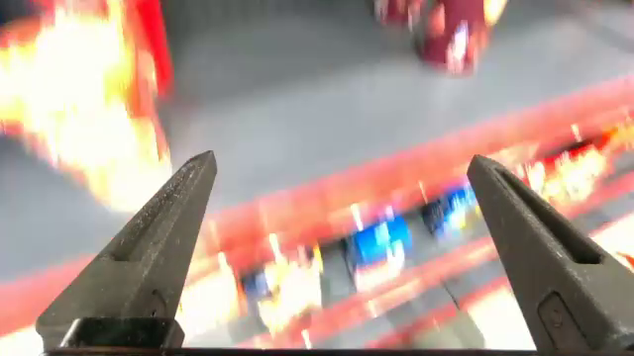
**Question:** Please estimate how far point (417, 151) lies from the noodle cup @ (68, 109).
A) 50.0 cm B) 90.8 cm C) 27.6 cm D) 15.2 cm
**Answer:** C

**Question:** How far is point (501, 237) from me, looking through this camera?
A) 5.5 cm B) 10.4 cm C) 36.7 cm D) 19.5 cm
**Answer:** B

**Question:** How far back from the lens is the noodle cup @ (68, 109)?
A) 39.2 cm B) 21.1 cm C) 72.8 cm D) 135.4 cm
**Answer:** B

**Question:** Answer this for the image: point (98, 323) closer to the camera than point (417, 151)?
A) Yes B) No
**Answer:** A

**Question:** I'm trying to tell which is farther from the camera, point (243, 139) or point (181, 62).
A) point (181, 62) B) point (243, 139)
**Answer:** A

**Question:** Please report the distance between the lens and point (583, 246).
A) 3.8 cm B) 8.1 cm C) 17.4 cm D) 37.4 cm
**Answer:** B

